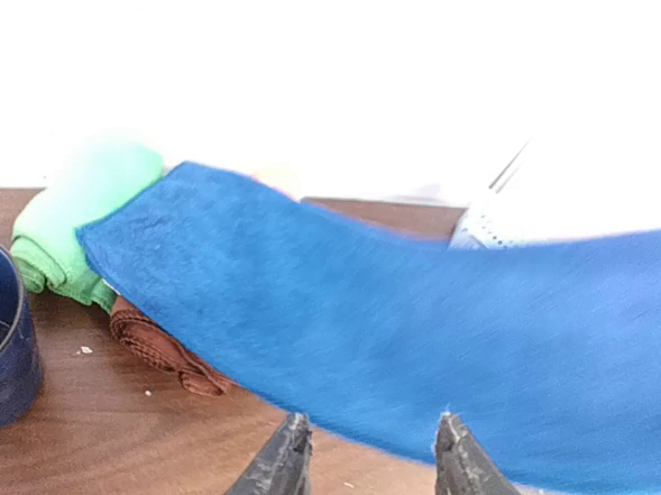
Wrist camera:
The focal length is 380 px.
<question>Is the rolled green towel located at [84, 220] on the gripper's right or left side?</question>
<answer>Left.</answer>
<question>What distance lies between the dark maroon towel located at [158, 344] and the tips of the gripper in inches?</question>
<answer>7.1 inches.</answer>
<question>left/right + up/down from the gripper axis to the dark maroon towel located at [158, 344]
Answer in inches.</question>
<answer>5.4 inches to the left; 2.5 inches down.</answer>
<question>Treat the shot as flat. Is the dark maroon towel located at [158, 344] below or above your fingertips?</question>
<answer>Above.</answer>
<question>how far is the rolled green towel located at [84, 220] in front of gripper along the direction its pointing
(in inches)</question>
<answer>5.6 inches.</answer>
